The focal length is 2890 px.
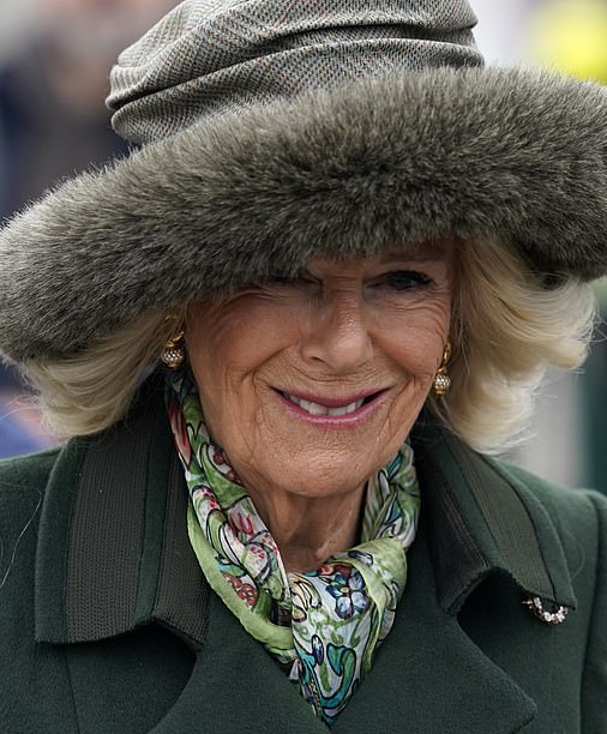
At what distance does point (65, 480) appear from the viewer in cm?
477

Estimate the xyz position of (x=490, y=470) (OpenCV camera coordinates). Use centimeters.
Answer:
(35, 19, 541)

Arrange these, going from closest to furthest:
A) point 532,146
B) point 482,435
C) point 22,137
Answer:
1. point 532,146
2. point 482,435
3. point 22,137

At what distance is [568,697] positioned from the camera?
5114mm

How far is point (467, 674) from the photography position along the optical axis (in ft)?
15.7

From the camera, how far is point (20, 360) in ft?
15.0

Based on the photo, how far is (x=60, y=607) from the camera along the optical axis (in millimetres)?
4482

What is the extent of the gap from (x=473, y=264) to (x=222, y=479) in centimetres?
55

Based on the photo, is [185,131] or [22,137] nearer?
[185,131]

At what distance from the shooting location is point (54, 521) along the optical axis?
4657 mm

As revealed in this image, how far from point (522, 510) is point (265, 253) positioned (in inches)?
53.4

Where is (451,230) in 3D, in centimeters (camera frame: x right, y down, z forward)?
(22, -20, 429)

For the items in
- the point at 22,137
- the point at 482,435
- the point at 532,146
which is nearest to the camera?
the point at 532,146

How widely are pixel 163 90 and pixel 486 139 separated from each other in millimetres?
554

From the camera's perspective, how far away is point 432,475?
5.32m

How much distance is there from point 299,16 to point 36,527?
38.0 inches

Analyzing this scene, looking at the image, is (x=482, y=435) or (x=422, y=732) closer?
(x=422, y=732)

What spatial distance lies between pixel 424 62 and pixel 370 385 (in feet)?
1.88

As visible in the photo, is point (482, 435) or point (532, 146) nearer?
point (532, 146)

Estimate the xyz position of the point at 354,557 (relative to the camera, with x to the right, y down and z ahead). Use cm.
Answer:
(9, 33, 499)

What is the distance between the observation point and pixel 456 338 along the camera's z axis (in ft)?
17.1

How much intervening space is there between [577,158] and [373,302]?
0.48 metres

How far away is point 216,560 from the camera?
4.65 meters
